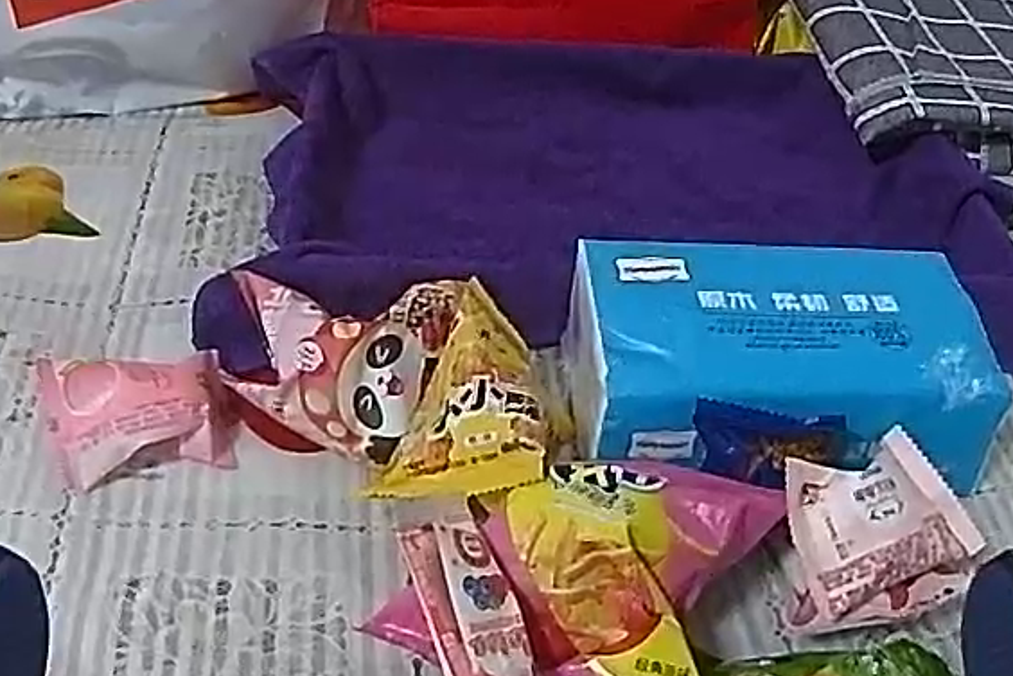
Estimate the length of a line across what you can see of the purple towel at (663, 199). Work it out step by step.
Real size ≈ 35.5 cm
Edge pixels: (267, 168), (1007, 226)
Size in pixels = √((1007 - 267)² + (226 - 168)²) = 742 px
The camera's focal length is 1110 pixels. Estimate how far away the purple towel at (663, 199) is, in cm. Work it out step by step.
Distance = focal length × real size / size in pixels = 1110 × 35.5 / 742 = 53.1 cm
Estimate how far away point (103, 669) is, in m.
0.312
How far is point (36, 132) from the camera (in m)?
0.564
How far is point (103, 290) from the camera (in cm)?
46.1
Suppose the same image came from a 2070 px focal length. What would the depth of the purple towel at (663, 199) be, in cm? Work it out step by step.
Distance = focal length × real size / size in pixels = 2070 × 35.5 / 742 = 99.0 cm
